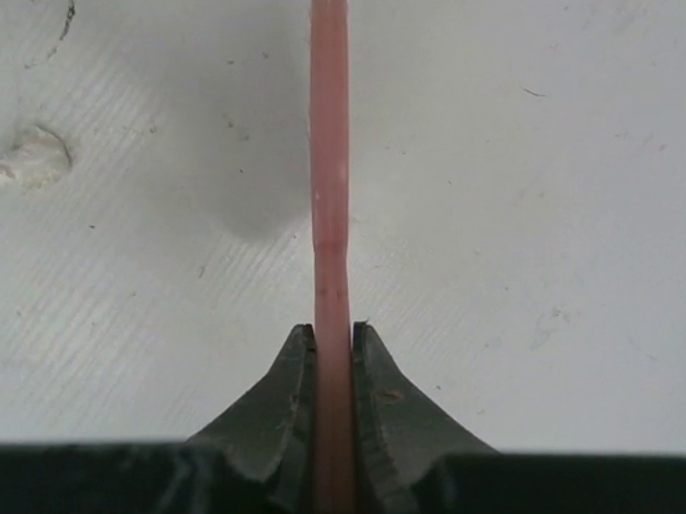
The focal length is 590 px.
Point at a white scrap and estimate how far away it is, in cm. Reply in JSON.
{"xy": [33, 164], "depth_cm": 26.4}
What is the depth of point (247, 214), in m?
0.295
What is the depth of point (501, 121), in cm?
31.9
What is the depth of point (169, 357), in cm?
30.3
